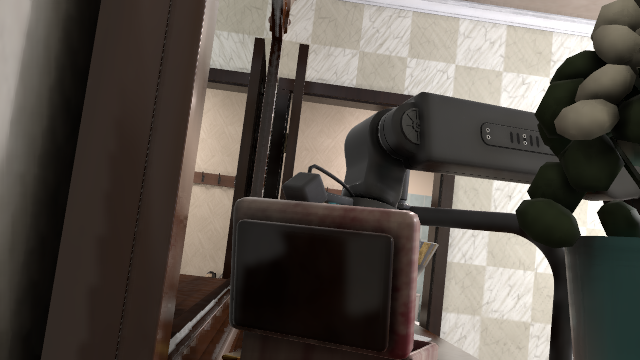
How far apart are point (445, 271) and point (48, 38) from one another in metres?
3.070

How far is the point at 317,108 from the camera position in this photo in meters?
5.357

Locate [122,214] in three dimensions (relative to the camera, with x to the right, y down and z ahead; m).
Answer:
(-0.102, 0.018, 0.312)

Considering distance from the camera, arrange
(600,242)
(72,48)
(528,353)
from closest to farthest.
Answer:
(600,242) < (72,48) < (528,353)

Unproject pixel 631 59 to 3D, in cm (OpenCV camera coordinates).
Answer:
(15.7, -6.1, 30.4)

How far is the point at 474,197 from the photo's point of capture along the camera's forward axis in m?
3.290

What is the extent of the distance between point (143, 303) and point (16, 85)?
0.122m

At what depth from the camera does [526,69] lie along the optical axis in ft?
11.125

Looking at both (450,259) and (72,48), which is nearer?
(72,48)

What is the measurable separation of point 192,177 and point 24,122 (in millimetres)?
98

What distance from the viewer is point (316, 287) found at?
0.418 m

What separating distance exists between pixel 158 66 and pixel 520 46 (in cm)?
338.5

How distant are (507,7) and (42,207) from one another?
3403 millimetres

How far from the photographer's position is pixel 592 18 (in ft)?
11.076

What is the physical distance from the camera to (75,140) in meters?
0.368

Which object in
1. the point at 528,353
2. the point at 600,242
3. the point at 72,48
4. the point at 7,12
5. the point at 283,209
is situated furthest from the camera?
the point at 528,353

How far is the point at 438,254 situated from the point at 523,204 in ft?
9.804

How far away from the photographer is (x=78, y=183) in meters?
0.312

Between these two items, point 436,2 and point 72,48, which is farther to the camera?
point 436,2

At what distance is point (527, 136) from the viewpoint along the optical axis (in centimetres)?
56.4

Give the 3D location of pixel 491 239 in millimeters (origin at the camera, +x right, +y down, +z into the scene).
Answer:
(931, 323, 3273)

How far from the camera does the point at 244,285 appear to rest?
44.1 centimetres

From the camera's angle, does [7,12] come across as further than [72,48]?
No
